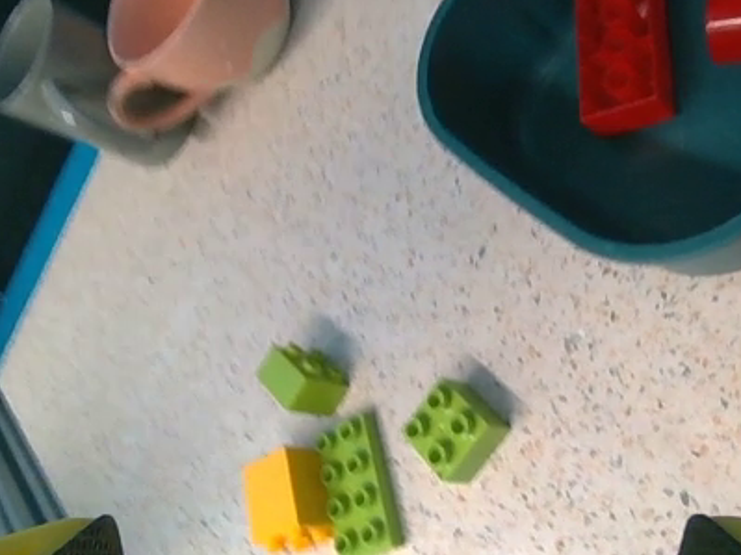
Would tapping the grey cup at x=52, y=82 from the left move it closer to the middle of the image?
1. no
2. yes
2.

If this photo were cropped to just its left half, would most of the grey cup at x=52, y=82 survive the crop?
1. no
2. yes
2.

